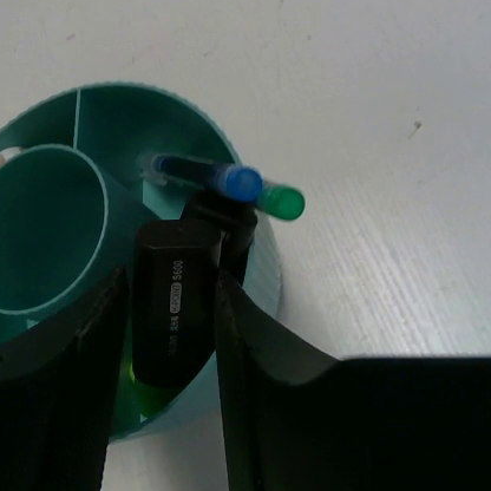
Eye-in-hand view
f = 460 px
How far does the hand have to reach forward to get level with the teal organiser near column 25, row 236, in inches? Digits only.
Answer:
1.5
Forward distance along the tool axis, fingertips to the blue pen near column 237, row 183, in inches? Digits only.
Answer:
0.3
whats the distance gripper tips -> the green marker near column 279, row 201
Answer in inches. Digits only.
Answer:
1.8
